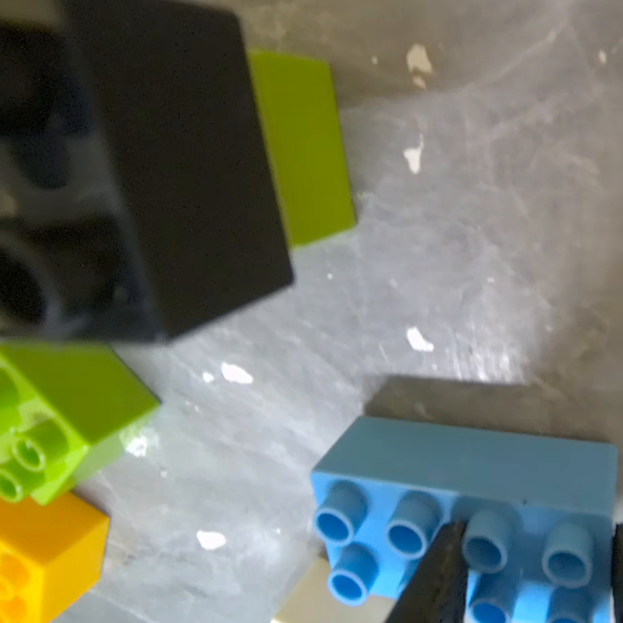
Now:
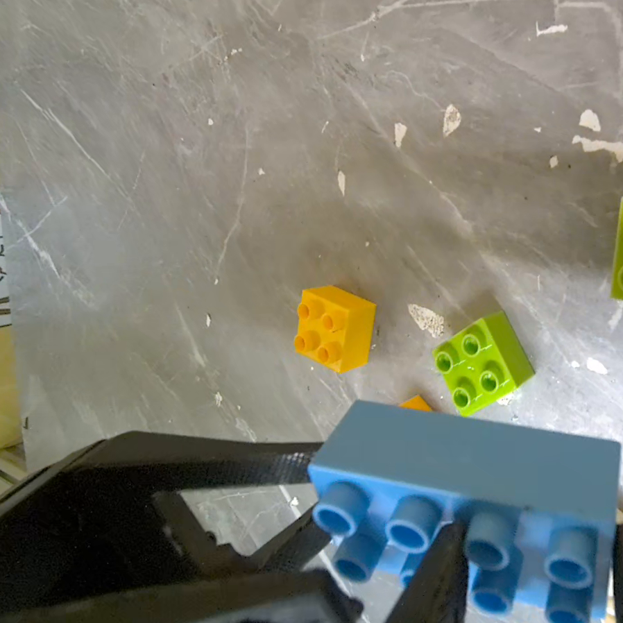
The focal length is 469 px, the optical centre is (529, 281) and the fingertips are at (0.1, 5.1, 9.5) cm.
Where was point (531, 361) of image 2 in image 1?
[151, 387]
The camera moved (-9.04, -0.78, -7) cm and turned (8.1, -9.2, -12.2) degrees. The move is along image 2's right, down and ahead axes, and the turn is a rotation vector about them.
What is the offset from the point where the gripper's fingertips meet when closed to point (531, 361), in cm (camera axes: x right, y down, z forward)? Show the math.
Match in image 1: (151, 387)
Lens distortion: small
Corrected for the turn = (151, 387) rotated by (-8.1, 9.2, 12.2) degrees = (234, 374)
Parallax in x = 234 − 531 = -297 px
Pixels from centre = 234 − 529 = -295 px
Depth = (focal length × move right − pixels from centre × move ahead) ÷ parallax = (469 × (-9.04) − (-295) × (-7)) ÷ (-297) = (-4239.76 − 2065) ÷ (-297) = -6304.76 ÷ (-297) = 21.2 cm
Right of the camera ≈ 0.1 cm
Down from the camera ≈ 3.4 cm
Offset = (right, down, depth) − fingertips = (0.1, 3.4, 21.2) − (0.1, 5.1, 9.5) = (0.0, -1.7, 11.7) cm
Would closing now pinch that exact spot? no
